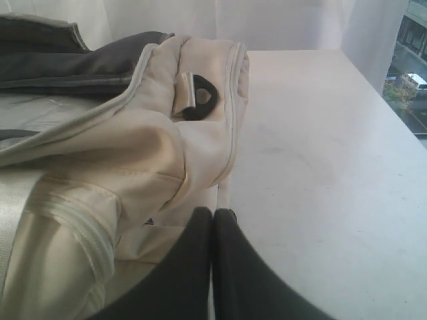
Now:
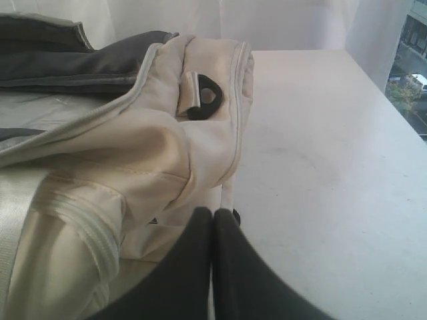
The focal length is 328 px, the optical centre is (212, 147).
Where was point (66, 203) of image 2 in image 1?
[61, 205]
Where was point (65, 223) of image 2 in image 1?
[60, 225]
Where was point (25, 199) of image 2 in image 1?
[19, 200]
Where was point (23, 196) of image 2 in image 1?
[17, 197]
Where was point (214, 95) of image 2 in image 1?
[209, 95]
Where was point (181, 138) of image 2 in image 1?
[176, 138]
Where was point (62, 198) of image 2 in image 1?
[57, 199]
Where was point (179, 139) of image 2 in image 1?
[174, 139]
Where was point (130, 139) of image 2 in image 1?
[125, 140]
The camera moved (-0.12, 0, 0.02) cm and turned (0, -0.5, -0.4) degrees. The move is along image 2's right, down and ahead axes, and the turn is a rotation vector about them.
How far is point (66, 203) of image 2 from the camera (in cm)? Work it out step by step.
In image 1: (61, 205)
Lens distortion: small
With the camera's turn undone = (61, 205) rotated by (0, 0.5, 0.4) degrees = (64, 204)
Parallax in x = 64 - 66 = -2 px, too small to triangulate
Depth by eye ≈ 17.3 cm
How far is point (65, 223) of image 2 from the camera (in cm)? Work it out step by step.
In image 1: (60, 225)
Lens distortion: small
With the camera's turn undone = (60, 225) rotated by (0, 0.5, 0.4) degrees = (63, 224)
Parallax in x = 63 - 65 = -2 px, too small to triangulate
Depth by eye ≈ 16.8 cm
